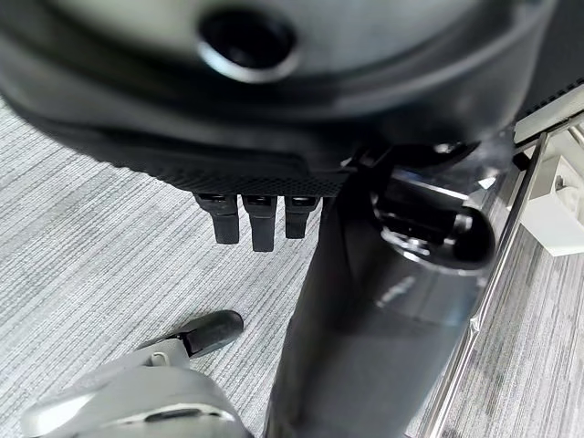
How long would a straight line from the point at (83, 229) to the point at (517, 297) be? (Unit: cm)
126.4 cm
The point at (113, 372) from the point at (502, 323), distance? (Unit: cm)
103.0 cm
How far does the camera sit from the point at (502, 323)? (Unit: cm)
88.1 cm
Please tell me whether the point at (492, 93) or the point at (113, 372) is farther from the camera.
The point at (113, 372)
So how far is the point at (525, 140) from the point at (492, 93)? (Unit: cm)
118.6 cm
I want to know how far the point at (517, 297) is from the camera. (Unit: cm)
96.8 cm
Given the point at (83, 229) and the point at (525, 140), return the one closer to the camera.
The point at (83, 229)
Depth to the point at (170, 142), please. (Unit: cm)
6.0 cm
